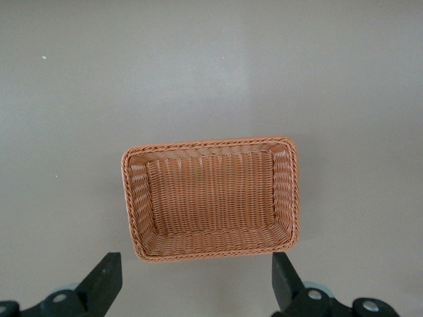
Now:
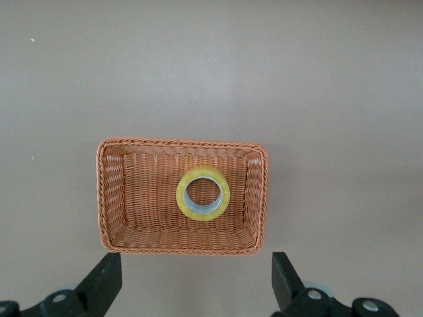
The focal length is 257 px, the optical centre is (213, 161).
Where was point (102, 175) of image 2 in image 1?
[128, 185]
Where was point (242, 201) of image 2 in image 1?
[272, 196]
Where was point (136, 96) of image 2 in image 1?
[153, 101]
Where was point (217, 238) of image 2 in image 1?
[251, 236]
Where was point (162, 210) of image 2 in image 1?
[192, 214]
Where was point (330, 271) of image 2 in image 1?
[368, 257]
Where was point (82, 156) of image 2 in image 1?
[105, 169]
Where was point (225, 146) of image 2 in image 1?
[251, 142]
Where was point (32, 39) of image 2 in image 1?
[44, 57]
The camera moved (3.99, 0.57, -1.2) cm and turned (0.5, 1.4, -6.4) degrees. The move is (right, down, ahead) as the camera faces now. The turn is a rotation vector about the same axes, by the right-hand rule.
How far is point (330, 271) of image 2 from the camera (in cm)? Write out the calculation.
Same point in image 1: (368, 257)
Lens distortion: small
Corrected for the turn = (368, 257) rotated by (-0.5, -1.4, 6.4) degrees = (349, 274)
Parallax in x = 349 − 330 = 19 px
Pixels from centre = 349 − 213 = 136 px
Depth = (focal length × move right − pixels from centre × move ahead) / parallax = (257 × 3.99 − 136 × (-1.2)) / 19 = (1025.43 − (-163.2)) / 19 = 1188.63 / 19 = 62.6 cm
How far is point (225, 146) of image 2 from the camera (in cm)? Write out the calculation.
Same point in image 1: (251, 142)
Lens distortion: small
Corrected for the turn = (251, 142) rotated by (-0.5, -1.4, 6.4) degrees = (246, 148)
Parallax in x = 246 − 225 = 21 px
Pixels from centre = 246 − 213 = 33 px
Depth = (focal length × move right − pixels from centre × move ahead) / parallax = (257 × 3.99 − 33 × (-1.2)) / 21 = (1025.43 − (-39.6)) / 21 = 1065.03 / 21 = 50.7 cm
